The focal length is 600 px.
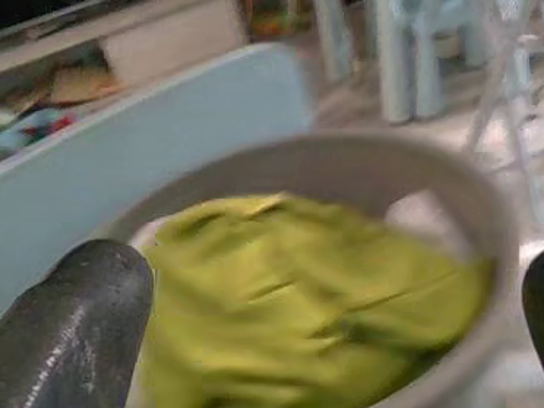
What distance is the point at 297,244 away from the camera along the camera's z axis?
411mm

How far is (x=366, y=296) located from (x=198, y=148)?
269 millimetres

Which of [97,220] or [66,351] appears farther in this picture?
[97,220]

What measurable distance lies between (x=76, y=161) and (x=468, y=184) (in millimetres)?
334

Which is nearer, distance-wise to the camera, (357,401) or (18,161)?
(357,401)

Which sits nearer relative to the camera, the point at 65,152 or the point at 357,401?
the point at 357,401

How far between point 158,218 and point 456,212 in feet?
0.865

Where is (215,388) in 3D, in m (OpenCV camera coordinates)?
(-0.030, 0.101, 0.319)

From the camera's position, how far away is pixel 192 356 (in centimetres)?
33.7

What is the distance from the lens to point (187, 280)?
388 millimetres

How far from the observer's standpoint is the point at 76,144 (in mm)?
535

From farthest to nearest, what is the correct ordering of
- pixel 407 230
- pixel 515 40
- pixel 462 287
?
pixel 515 40 → pixel 407 230 → pixel 462 287

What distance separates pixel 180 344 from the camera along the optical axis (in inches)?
13.61

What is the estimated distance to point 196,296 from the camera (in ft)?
1.226

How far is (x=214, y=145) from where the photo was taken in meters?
0.598

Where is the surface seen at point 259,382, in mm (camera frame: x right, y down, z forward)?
(-7, 101, 329)

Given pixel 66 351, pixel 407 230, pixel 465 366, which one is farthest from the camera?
pixel 407 230

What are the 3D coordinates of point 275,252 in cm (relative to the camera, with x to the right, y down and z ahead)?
(0.3, 3.4, 40.7)

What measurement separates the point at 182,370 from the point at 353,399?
0.102 m

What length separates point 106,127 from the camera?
544mm

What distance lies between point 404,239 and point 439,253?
33mm

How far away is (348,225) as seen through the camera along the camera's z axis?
0.461 m

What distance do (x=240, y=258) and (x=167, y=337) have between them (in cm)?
7.6
